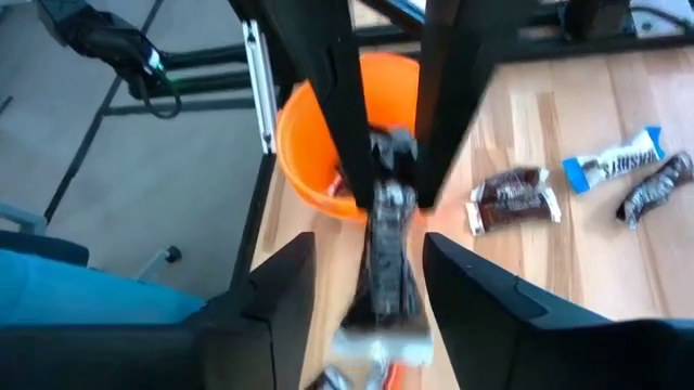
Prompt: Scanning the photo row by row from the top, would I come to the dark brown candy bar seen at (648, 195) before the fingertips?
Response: Yes.

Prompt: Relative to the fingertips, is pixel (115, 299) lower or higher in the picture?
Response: In the picture, pixel (115, 299) appears lower than the fingertips.

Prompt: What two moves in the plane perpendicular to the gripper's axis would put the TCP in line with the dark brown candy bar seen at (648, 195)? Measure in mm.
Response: The alignment correction needed for the dark brown candy bar seen at (648, 195) in the end effector's frame is 248 mm right and 51 mm down.

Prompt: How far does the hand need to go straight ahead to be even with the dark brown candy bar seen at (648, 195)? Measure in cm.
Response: The remaining forward travel before the fingers are even with the dark brown candy bar seen at (648, 195) is 18.2 cm.

